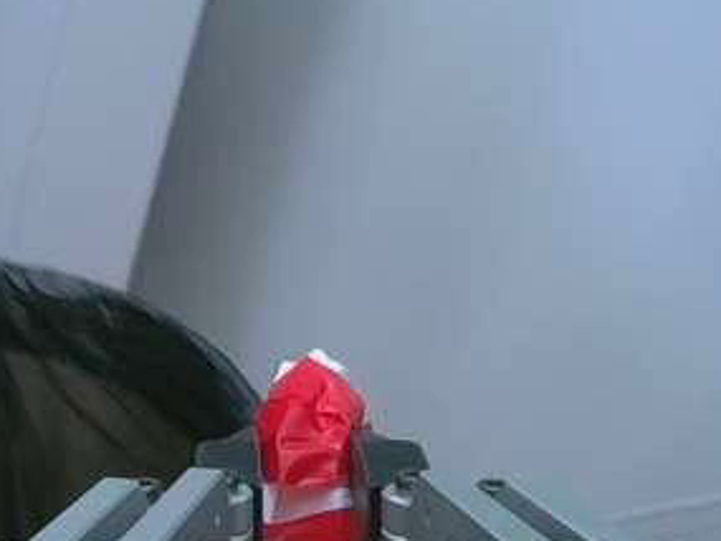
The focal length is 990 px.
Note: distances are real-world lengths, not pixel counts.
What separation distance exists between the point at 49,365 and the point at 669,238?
0.68m

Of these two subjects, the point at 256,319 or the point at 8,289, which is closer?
the point at 8,289

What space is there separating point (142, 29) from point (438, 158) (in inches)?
14.24

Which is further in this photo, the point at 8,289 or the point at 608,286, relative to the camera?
the point at 608,286

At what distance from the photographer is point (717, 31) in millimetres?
921

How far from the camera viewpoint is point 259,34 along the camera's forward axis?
1.22m

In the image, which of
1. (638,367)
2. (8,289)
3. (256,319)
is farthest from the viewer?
(256,319)

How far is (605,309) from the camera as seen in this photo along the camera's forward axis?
38.71 inches

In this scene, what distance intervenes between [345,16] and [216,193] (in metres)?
0.28

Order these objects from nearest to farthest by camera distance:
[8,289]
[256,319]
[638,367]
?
1. [8,289]
2. [638,367]
3. [256,319]

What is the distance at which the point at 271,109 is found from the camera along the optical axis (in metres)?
1.21

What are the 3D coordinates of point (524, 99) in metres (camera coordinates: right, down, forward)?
(0.165, -0.175, 1.026)

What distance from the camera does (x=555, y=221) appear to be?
3.314 ft

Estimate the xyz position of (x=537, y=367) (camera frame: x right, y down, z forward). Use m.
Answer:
(0.175, 0.097, 1.022)

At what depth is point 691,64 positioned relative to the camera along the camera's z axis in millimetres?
934

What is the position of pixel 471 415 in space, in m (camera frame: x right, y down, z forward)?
(0.114, 0.152, 1.063)

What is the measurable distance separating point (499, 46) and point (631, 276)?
0.27 metres

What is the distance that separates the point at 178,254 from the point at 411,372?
0.38 metres

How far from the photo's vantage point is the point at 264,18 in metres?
1.21

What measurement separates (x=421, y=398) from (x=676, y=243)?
31.8 centimetres

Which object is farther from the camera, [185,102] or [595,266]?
[185,102]

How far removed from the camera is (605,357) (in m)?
0.98

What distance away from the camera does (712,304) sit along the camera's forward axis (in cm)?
92.8
